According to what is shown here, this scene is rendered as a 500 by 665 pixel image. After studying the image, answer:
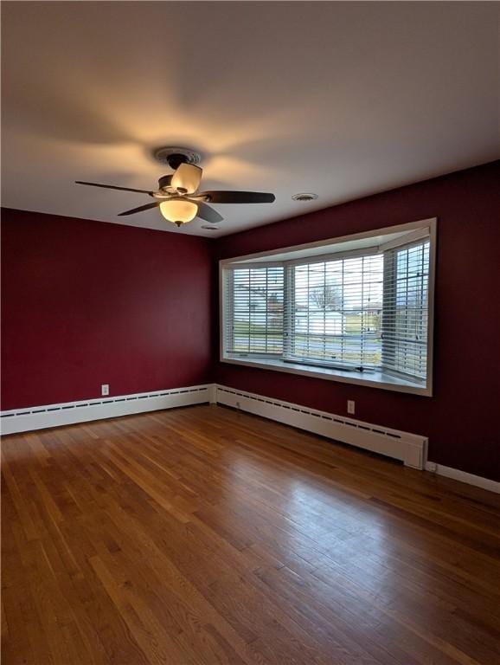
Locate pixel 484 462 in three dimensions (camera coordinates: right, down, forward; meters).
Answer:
(1.80, 1.00, 2.81)

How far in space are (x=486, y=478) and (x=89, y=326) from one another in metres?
4.31

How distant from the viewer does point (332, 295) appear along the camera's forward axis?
4238mm

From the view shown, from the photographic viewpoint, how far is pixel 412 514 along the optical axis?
2.46 meters

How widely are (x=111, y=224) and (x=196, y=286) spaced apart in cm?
143

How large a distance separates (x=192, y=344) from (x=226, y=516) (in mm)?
3228

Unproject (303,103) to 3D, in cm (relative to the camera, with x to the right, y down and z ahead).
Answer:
(28, -121, 194)

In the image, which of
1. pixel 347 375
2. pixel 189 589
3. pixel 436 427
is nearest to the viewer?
pixel 189 589

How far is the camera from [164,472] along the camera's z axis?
313 centimetres

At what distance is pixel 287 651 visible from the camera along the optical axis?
4.85ft

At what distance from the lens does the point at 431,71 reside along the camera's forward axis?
169 centimetres

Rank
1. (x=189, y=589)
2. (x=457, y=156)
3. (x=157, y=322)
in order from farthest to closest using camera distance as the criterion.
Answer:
(x=157, y=322) → (x=457, y=156) → (x=189, y=589)

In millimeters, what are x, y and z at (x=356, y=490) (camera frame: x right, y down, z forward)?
(819, 1210, 2812)

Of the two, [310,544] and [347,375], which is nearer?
[310,544]

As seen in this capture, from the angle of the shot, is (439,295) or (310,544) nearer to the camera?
(310,544)

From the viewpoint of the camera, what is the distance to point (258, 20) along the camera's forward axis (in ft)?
4.57

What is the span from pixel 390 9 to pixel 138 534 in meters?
2.86

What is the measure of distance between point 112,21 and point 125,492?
9.21 ft

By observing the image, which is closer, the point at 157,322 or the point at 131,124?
the point at 131,124

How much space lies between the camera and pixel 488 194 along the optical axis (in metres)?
2.74

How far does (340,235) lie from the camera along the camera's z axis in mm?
3770

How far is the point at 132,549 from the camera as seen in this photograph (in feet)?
6.96

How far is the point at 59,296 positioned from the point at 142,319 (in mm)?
1046
